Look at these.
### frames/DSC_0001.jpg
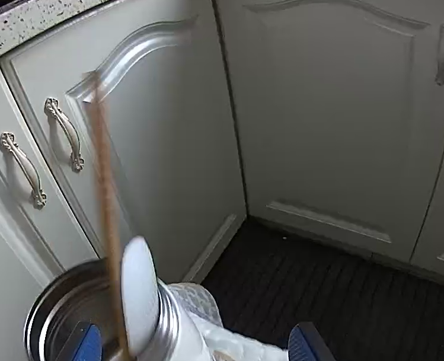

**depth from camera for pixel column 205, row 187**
78.3 cm.

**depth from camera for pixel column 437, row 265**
76.1 cm or so.

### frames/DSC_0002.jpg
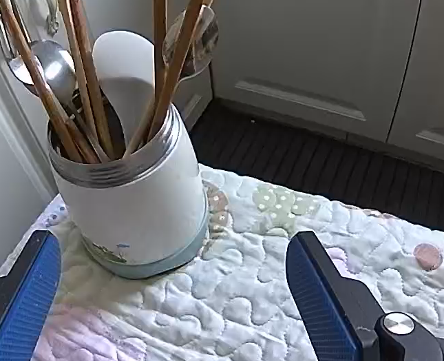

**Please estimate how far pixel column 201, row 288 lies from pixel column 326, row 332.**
About 22.9 cm apart.

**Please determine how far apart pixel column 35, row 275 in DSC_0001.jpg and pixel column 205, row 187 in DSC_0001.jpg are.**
Best guess: 42.9 cm.

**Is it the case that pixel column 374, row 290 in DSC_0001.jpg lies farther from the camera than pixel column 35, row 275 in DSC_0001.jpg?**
Yes.

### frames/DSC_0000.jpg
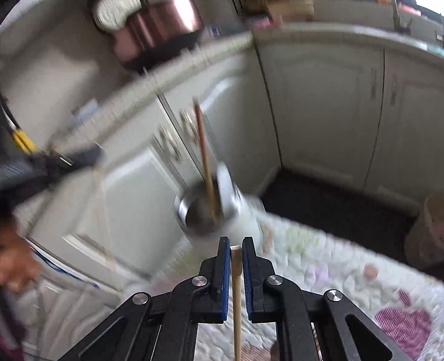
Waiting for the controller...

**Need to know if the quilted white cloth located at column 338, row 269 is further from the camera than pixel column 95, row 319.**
No.

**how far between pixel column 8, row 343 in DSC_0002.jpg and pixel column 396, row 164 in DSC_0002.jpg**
Straight line: 103.1 cm.

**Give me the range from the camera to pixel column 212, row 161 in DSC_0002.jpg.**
It's 102.7 cm away.

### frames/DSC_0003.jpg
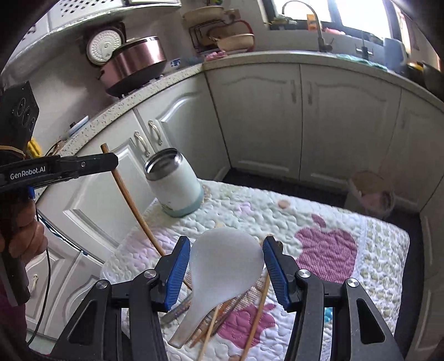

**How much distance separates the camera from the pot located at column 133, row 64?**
I'd estimate 42.6 cm.

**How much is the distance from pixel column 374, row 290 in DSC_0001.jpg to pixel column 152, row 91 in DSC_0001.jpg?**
Close to 69.2 cm.

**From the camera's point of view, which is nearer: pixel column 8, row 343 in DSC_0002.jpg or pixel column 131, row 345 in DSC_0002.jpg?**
Pixel column 8, row 343 in DSC_0002.jpg, I think.

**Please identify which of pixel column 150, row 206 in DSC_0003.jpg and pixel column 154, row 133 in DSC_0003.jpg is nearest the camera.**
Pixel column 150, row 206 in DSC_0003.jpg is closest.

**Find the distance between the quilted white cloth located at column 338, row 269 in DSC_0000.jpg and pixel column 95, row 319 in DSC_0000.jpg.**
About 66.1 cm, straight-line.

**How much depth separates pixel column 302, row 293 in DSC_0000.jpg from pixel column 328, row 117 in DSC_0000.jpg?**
Pixel column 328, row 117 in DSC_0000.jpg sits 55.9 cm further back.

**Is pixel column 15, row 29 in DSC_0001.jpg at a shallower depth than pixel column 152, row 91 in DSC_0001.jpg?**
Yes.

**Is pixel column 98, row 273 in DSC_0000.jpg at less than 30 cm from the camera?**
No.

